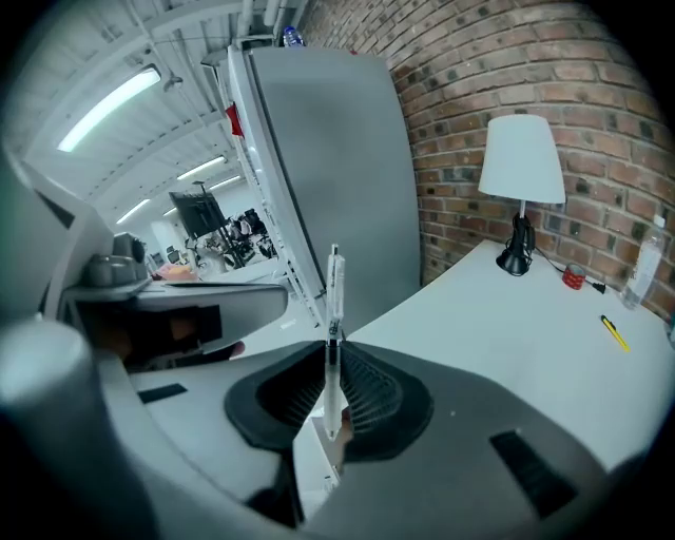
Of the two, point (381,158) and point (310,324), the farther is point (310,324).
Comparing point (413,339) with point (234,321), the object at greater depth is point (413,339).
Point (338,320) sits 11.7 centimeters from the camera.
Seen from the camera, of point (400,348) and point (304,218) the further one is point (304,218).
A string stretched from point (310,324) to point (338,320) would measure 141.9 centimeters.
